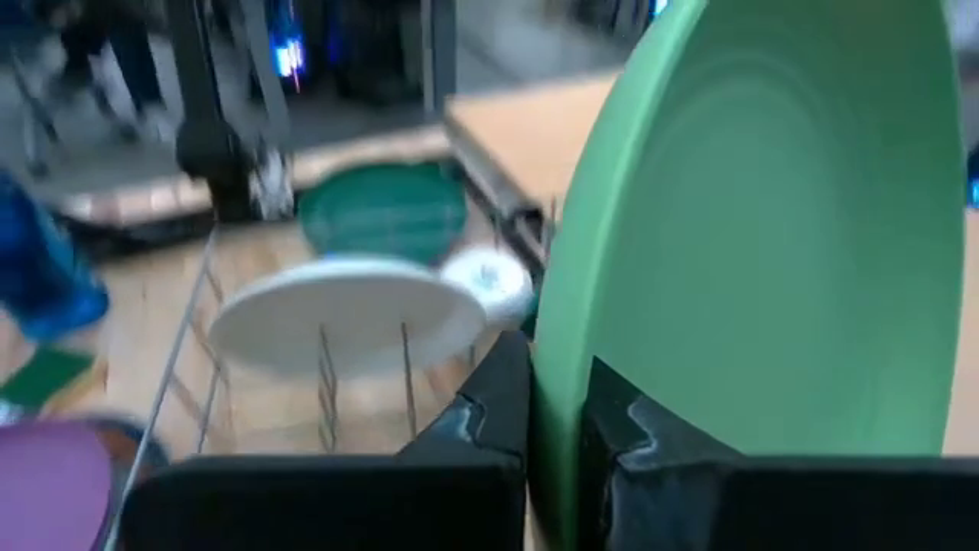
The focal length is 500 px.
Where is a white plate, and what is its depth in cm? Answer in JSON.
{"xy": [352, 296], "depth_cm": 39.8}
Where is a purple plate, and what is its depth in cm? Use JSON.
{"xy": [55, 482], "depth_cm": 42.7}
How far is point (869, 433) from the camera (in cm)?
19.1
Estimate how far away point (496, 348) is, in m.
0.10
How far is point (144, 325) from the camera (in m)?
0.63
